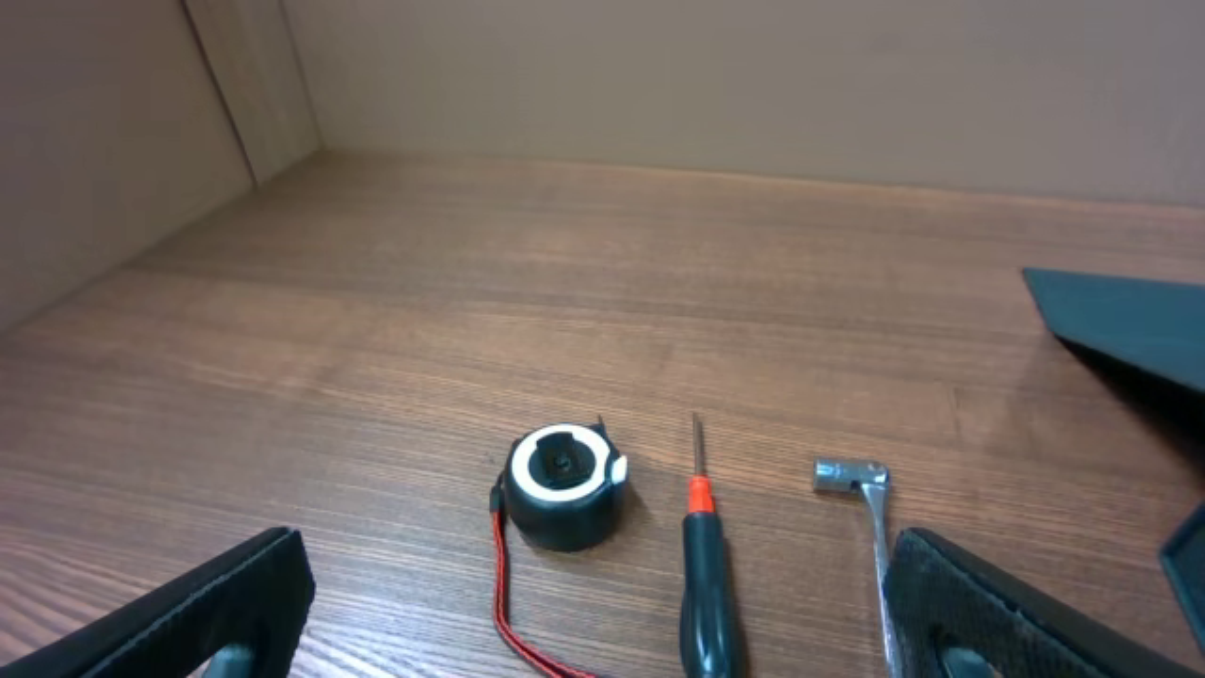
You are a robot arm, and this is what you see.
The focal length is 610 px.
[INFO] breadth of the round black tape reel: 5.1 cm
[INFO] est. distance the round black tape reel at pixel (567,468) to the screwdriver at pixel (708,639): 9.2 cm
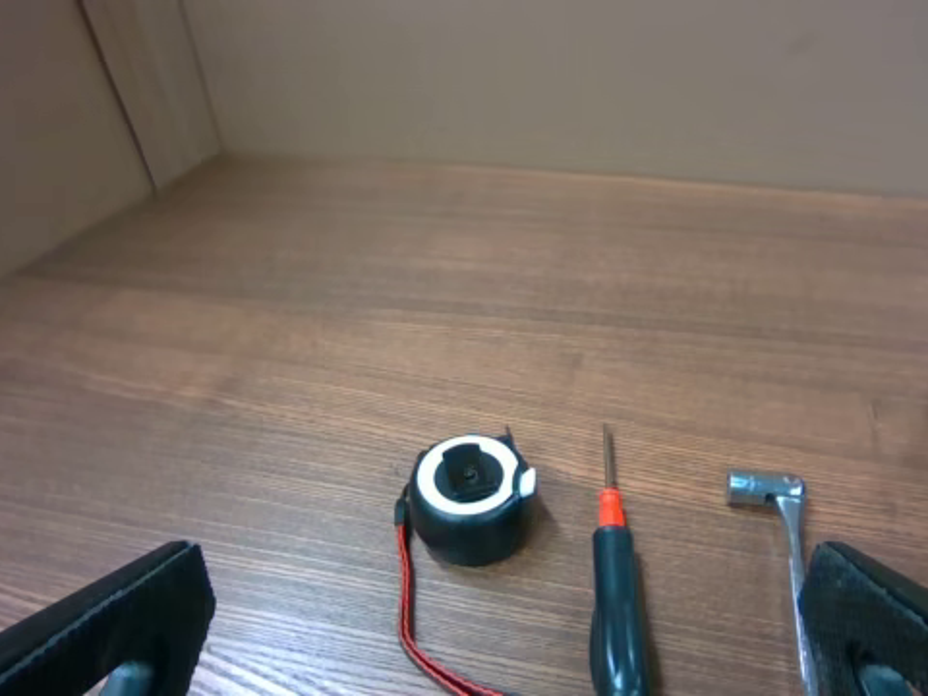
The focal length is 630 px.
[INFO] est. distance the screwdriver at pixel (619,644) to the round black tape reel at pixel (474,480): 8.9 cm
